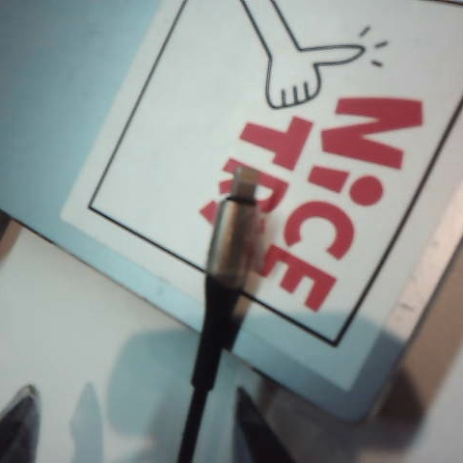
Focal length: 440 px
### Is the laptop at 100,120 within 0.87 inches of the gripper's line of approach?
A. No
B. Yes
A.

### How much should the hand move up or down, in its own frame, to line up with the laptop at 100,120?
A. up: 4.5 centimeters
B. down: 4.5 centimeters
A.

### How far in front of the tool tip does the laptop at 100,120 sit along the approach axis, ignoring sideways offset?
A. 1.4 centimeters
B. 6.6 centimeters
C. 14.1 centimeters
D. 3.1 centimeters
B.

